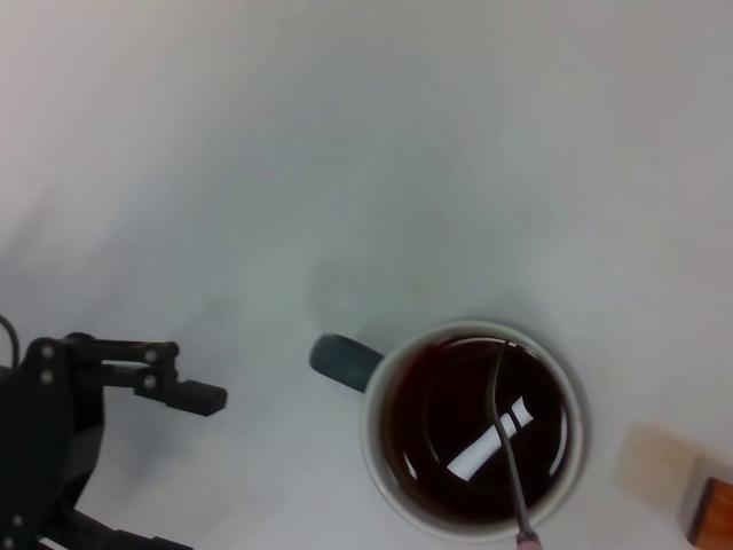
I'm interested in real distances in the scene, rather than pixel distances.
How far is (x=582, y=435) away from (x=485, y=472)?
4.7 cm

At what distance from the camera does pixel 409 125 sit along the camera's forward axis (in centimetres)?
36.8

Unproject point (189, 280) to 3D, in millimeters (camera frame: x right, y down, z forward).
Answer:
(-101, 2, 381)

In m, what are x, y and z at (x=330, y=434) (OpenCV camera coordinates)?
(-0.022, 0.080, 0.349)

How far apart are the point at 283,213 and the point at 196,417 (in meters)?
0.117

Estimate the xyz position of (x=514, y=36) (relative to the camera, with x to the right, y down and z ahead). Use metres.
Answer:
(0.073, -0.125, 0.364)

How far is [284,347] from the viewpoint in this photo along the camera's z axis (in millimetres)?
362

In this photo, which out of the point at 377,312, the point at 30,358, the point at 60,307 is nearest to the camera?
the point at 30,358

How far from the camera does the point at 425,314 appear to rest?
0.349 metres

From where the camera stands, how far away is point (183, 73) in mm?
403

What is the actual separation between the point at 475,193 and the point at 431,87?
0.063 meters

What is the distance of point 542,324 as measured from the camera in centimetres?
33.6

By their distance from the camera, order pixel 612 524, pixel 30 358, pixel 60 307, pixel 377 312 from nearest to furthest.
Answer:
pixel 30 358 < pixel 612 524 < pixel 377 312 < pixel 60 307

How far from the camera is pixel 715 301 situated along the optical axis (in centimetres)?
32.1

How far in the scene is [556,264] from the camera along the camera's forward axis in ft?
1.113

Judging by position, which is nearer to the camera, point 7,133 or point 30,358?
point 30,358

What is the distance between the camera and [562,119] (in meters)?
0.350

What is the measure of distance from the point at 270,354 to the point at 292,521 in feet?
0.275

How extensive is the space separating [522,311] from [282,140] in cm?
16.0

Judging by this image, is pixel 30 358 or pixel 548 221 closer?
pixel 30 358

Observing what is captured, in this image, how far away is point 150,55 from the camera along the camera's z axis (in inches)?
16.15

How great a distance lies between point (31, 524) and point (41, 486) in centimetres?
1.5

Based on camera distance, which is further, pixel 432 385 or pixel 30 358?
pixel 432 385
